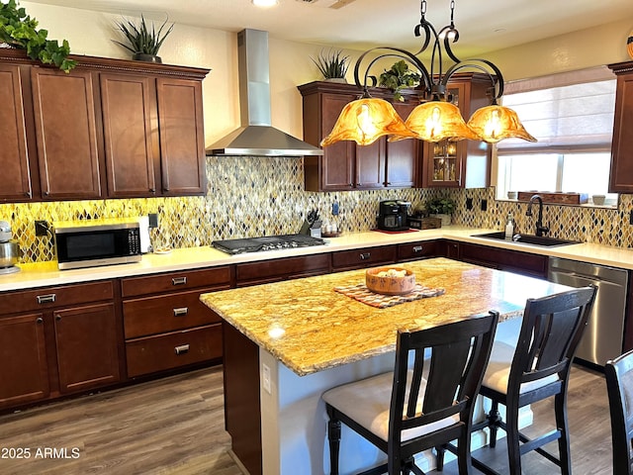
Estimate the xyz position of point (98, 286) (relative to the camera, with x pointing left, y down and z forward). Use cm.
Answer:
(150, 34, 333)

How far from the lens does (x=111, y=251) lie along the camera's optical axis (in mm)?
3508

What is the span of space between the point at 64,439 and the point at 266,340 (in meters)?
1.83

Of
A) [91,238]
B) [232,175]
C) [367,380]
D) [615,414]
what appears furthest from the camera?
[232,175]

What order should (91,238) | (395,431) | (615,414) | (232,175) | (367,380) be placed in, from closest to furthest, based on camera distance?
1. (615,414)
2. (395,431)
3. (367,380)
4. (91,238)
5. (232,175)

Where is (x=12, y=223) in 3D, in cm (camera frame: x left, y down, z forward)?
(223, -11, 355)

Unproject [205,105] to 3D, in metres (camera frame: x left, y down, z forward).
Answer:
(0.97, -1.15, 4.20)

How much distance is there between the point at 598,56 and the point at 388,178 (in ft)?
6.90

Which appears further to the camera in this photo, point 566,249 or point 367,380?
point 566,249

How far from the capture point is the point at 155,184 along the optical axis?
3.74 m

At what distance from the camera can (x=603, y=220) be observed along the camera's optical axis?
4.20 m

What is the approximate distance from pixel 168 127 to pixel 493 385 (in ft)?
9.59

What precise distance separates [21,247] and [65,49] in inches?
58.3

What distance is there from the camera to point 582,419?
3070 mm

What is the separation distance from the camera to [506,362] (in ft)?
7.85

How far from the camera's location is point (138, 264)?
3.55 m

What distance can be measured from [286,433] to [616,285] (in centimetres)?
276

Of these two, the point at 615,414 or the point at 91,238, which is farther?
the point at 91,238

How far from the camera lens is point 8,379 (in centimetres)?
313

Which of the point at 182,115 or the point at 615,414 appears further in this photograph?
the point at 182,115

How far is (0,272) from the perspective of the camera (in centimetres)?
323

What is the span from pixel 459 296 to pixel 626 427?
1.16 metres

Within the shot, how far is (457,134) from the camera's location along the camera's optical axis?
2.33 metres
